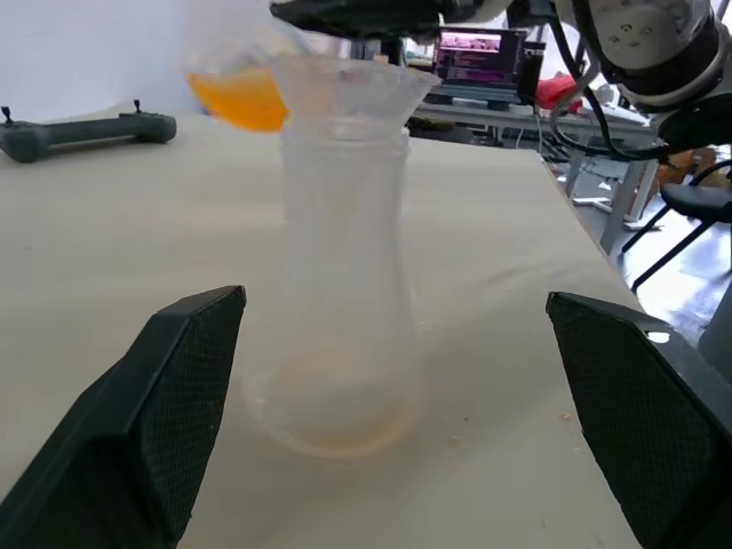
what depth is the spot at pixel (673, 335) at
Reply in plain English.
Close to 7.1cm.
what depth is the spot at pixel (626, 423) at
Reply in plain English.
Close to 7.3cm.
what depth is the spot at pixel (549, 212) at
Reply in plain English.
Close to 49.2cm.
